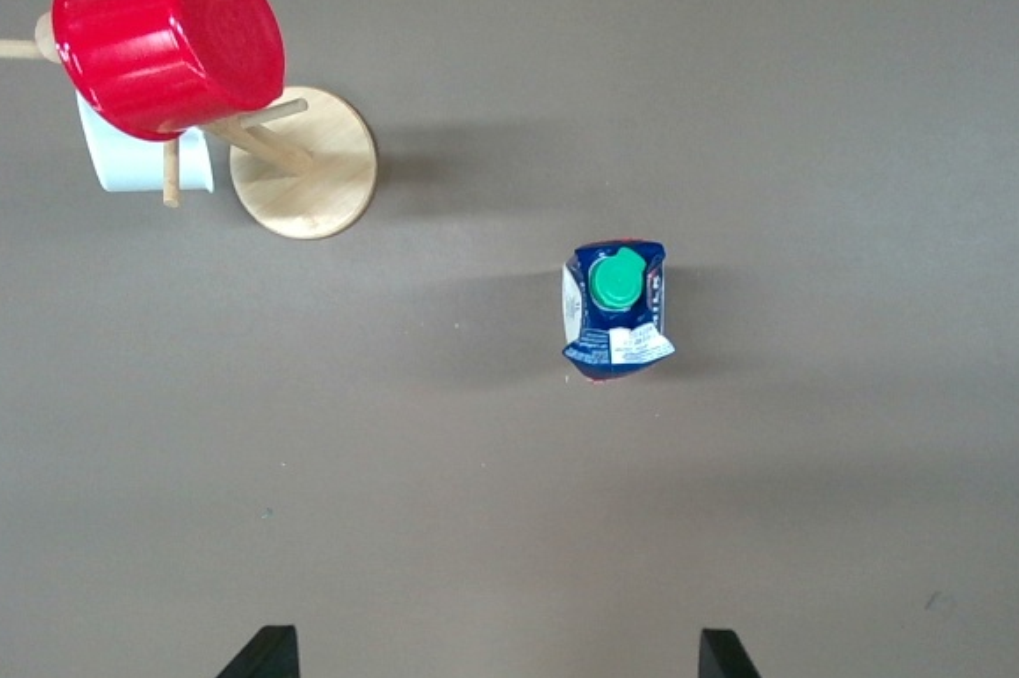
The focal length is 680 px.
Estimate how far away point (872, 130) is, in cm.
56.2
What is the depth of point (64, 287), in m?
0.61
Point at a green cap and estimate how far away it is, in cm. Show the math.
Location: (615, 274)
Edge pixels: (617, 252), (617, 310)
Size in the image = 310 − 252 = 58 px
Actual size ≈ 3.4 cm
Depth = focal length × actual size ÷ size in the image = 680 × 3.4 ÷ 58 = 39.9 cm
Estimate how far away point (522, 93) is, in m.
0.57
